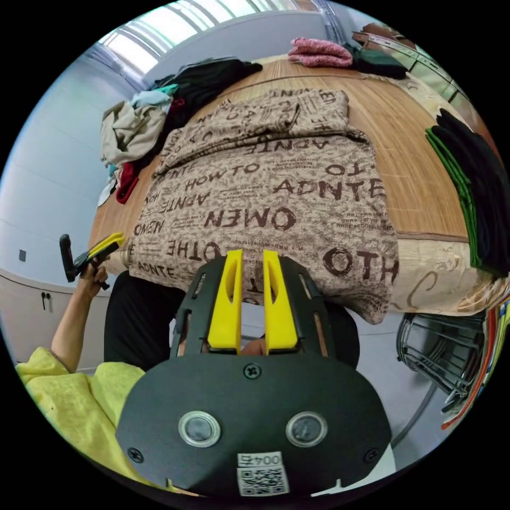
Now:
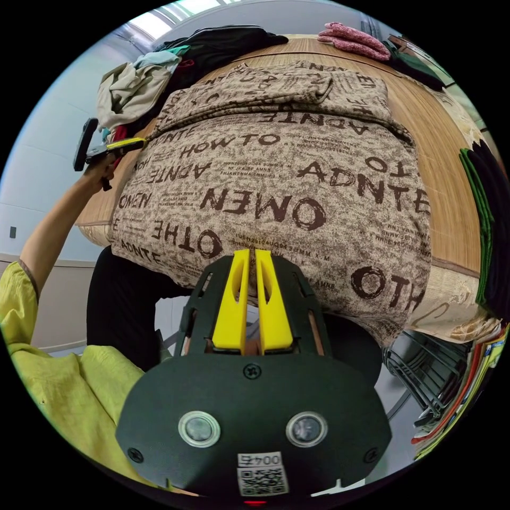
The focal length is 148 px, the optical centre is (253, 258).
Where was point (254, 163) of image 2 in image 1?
[241, 188]
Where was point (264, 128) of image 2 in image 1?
[247, 159]
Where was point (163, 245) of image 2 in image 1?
[176, 260]
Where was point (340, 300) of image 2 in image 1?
[318, 281]
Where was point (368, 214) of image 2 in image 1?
[329, 210]
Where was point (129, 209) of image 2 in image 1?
[144, 235]
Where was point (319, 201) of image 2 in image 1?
[290, 208]
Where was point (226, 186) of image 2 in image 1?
[222, 208]
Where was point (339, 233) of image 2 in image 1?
[306, 228]
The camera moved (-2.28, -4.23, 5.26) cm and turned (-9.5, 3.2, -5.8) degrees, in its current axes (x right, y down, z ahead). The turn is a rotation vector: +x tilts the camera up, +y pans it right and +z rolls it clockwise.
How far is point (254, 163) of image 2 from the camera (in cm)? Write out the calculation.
Match in image 1: (241, 188)
Lens distortion: too large to triangulate
Estimated depth ≈ 19.0 cm
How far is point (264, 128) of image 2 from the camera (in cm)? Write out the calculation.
Match in image 1: (247, 159)
Lens distortion: too large to triangulate
Estimated depth ≈ 19.2 cm
